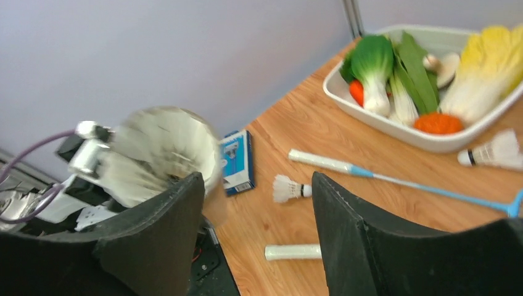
Input: How far to the left or right of where the gripper is pointing is the white shuttlecock at [287, 189] (m)? Use signs: + is right.
Output: 0.07
Input: What's the forward offset of the white shuttlecock at [287, 189] from the fingertips along the tool axis (m)?
Output: 0.21
